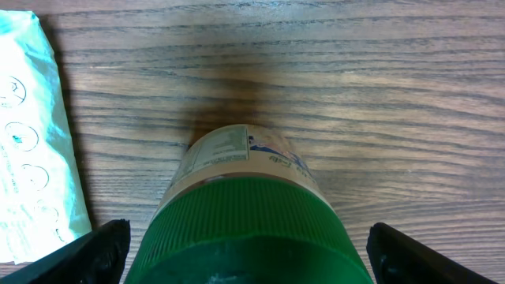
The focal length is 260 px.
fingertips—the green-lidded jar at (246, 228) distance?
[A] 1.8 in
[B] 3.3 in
[A] 1.8 in
